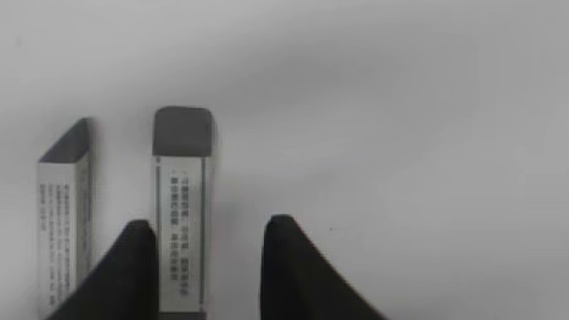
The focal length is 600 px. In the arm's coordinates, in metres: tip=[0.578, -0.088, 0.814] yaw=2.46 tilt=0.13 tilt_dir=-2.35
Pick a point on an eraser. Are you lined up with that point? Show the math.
Eraser: at (181, 127)
Going straight down, the gripper lands at: (207, 195)
Error right in the picture ≈ -0.007 m
Error up in the picture ≈ 0.017 m
Picture right, in the arm's axes = (cos(yaw), sin(yaw)) = (cos(2.46), sin(2.46)) = (-0.777, 0.630)
Picture up, in the arm's axes = (-sin(yaw), cos(yaw)) = (-0.630, -0.777)
Move = error right * picture right + error up * picture up = -0.007 * (-0.777, 0.630) + 0.017 * (-0.630, -0.777) = (-0.005, -0.018) m
Goal = tip + move = (0.578, -0.088) + (-0.005, -0.018) = (0.573, -0.106) m
Length of the move = sqrt((-0.005)^2 + (-0.018)^2) = 0.019 m
Lined up (within 0.02 m)? 0.019 < 0.02, so yes
